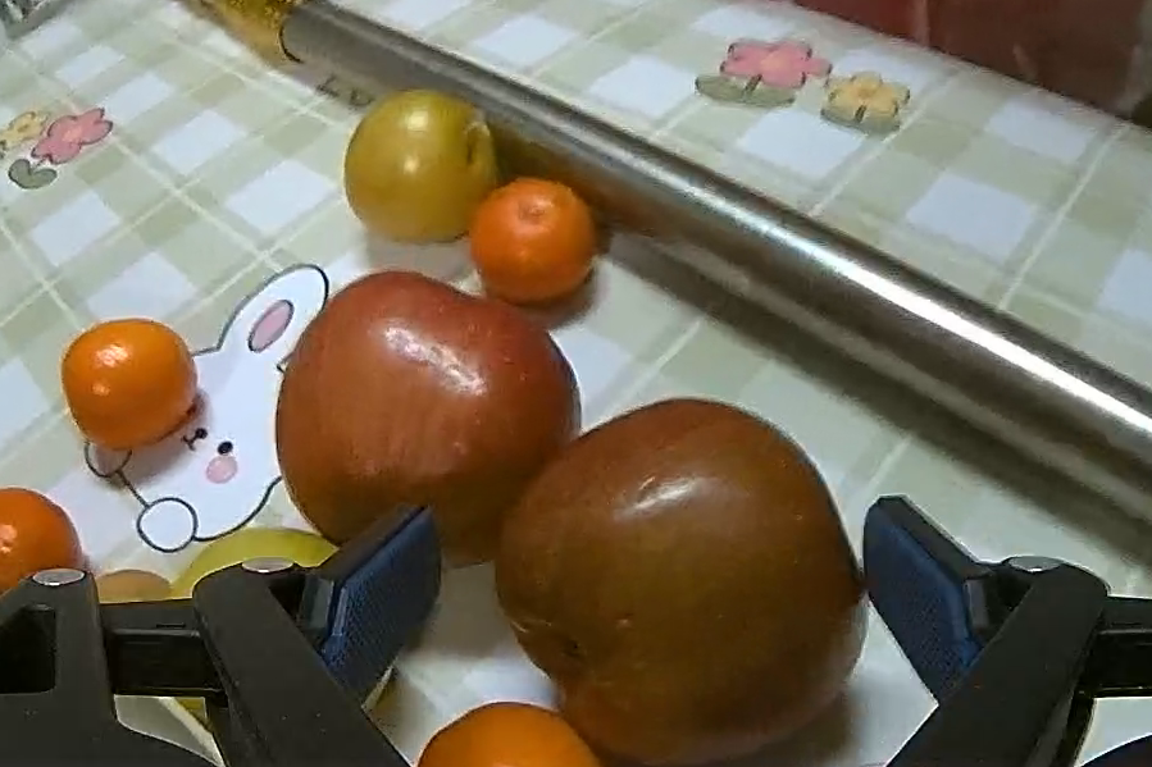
Prompt: What would you say the width of the dark red apple at (683, 581) is (millimetres)? A rough figure will do. Digits only.
Response: 58

Prompt: Which is further into the scene, the dark red apple at (683, 581) or the desk at (1080, 217)?
Response: desk

Prompt: Give me the direct distance from the desk at (1080, 217) to the dark red apple at (683, 581). [millimetres] A rough figure will do. Digits only.
Response: 206

